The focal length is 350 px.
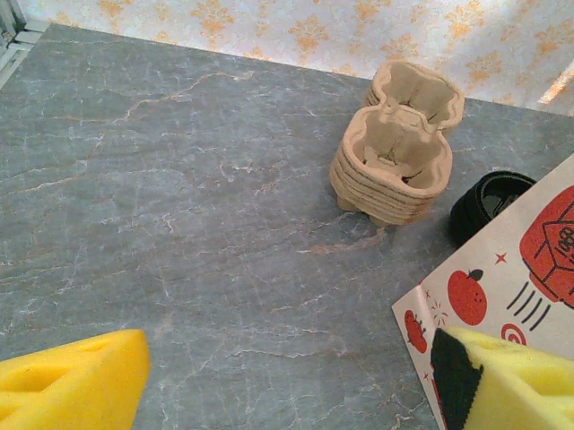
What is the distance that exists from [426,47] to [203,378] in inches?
21.28

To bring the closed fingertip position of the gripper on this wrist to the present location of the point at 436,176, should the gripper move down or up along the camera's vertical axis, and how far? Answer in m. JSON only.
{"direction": "up", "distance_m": 0.072}

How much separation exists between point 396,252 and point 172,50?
1.350 ft

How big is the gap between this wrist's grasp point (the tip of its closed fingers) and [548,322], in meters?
0.164

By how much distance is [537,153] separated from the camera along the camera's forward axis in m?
0.517

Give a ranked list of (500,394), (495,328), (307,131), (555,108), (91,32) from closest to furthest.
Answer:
(500,394), (495,328), (307,131), (91,32), (555,108)

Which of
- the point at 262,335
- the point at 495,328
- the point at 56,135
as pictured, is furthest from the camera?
the point at 56,135

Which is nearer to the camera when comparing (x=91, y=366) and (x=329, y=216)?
(x=91, y=366)

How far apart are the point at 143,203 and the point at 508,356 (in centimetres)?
34.4

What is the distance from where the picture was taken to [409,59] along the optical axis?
0.549 metres

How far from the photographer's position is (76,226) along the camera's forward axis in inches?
13.06

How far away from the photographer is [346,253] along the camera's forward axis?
367 millimetres

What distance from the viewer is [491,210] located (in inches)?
14.54

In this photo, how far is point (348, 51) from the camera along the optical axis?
54.0 cm

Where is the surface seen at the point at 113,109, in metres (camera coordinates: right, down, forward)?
(-0.202, -0.127, 0.419)

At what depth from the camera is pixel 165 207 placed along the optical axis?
36.0cm

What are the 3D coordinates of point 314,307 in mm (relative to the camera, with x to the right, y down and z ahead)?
(30, 86, 328)

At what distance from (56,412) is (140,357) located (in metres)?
0.031

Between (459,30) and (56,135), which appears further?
(459,30)

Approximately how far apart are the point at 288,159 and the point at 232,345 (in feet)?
0.731

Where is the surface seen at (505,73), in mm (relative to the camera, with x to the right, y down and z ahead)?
(360, -230, 564)

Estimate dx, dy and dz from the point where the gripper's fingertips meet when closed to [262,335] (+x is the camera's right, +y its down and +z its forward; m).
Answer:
(-0.019, 0.069, 0.213)

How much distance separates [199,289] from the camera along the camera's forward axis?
1.046ft

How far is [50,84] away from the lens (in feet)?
1.394

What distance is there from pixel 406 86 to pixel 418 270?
0.746ft

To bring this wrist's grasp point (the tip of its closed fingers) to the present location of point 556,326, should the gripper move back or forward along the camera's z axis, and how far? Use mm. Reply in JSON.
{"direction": "forward", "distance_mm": 84}

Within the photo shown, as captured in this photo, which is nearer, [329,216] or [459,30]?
[329,216]
